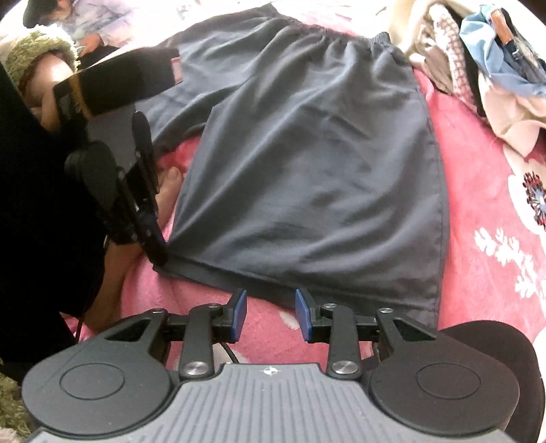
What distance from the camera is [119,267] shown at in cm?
25.6

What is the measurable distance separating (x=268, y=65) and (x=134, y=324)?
382mm

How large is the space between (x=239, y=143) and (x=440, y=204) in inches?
9.44

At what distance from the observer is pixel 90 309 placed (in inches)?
9.11

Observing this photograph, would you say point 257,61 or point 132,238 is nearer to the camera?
point 132,238

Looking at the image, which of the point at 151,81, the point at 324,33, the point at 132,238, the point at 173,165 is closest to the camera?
the point at 151,81

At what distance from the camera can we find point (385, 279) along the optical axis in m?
0.21

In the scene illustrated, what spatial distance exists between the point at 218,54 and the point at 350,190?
1.111ft

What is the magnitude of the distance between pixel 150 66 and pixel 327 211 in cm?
19.3

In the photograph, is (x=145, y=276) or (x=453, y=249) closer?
(x=453, y=249)

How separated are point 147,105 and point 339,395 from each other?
418 mm

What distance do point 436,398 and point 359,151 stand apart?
25.6 cm

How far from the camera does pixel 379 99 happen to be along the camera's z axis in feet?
0.97

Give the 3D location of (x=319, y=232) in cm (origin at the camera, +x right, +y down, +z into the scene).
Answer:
(4.4, -0.1, 23.1)

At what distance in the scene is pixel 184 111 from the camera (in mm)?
299

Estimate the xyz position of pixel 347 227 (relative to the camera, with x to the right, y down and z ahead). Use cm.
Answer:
(7.0, -0.6, 22.8)

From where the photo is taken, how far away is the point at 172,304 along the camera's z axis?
24.3 cm

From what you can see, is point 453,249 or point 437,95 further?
point 437,95

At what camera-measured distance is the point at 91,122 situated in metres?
0.13

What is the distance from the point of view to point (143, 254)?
272mm

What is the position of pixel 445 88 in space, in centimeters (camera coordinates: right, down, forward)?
(32.1, -27.0, 33.1)

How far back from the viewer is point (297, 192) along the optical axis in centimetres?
24.8

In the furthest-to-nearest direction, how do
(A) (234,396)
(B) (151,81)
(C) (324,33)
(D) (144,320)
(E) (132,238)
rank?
1. (C) (324,33)
2. (E) (132,238)
3. (B) (151,81)
4. (D) (144,320)
5. (A) (234,396)
